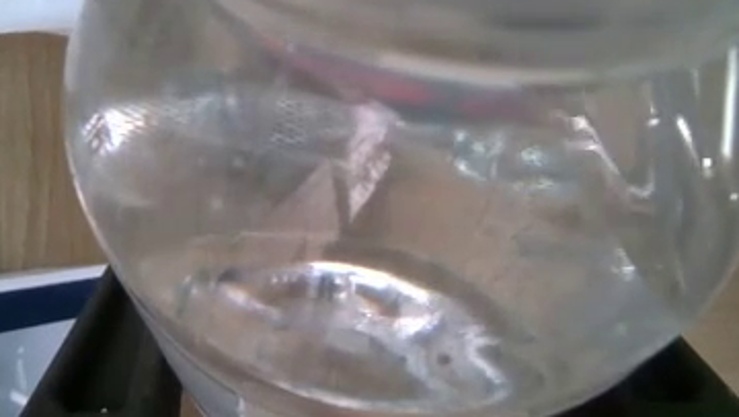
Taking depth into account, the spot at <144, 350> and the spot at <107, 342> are 0.2 inches apart.
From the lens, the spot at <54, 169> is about 10.5 inches away.
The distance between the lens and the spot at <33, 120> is 10.4 inches.
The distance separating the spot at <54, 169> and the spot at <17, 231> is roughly 1.2 inches.
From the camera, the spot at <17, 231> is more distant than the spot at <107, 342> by 6.4 inches.
